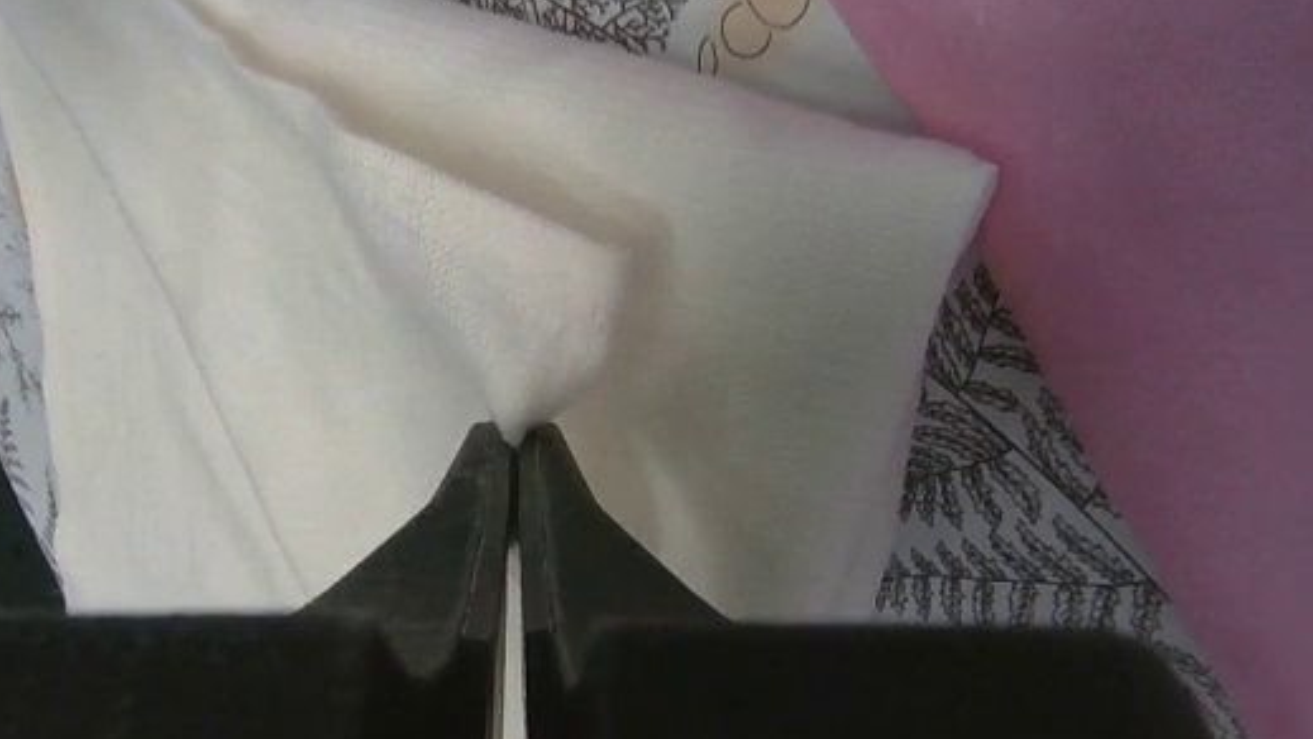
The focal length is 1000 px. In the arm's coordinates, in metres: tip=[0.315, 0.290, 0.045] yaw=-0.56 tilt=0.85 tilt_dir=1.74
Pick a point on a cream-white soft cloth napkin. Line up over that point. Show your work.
Cream-white soft cloth napkin: pixel (355, 218)
Where the gripper would land: (629, 391)
Offset right in the picture ≈ -0.040 m
Offset up in the picture ≈ 0.029 m
Picture right, in the arm's axes = (cos(yaw), sin(yaw)) = (cos(-0.56), sin(-0.56)) = (0.847, -0.531)
Picture up, in the arm's axes = (-sin(yaw), cos(yaw)) = (0.531, 0.847)
Move = offset right × picture right + offset up × picture up = -0.040 × (0.847, -0.531) + 0.029 × (0.531, 0.847) = (-0.018, 0.046) m
Goal = tip + move = (0.315, 0.290) + (-0.018, 0.046) = (0.297, 0.336) m
Distance to move = √((-0.018)² + 0.046²) = 0.049 m
Already lined up (within 0.02 m)? 0.049 ≥ 0.02, so no
